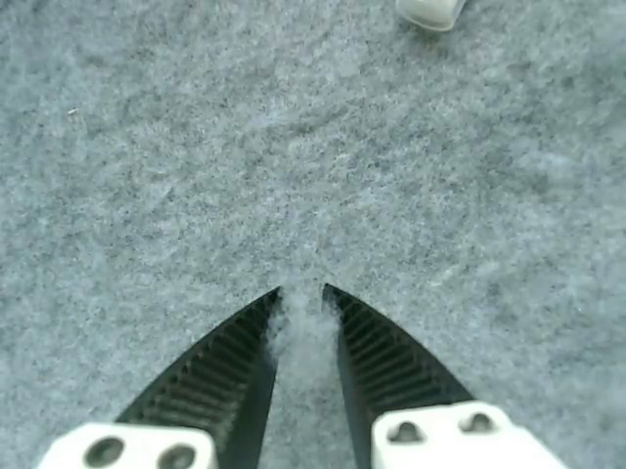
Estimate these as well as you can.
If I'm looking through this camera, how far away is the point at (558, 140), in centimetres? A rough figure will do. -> 13cm
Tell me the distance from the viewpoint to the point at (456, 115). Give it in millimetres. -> 131mm
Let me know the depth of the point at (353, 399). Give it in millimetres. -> 94mm
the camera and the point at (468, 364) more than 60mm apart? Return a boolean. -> true
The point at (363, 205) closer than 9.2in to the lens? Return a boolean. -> true
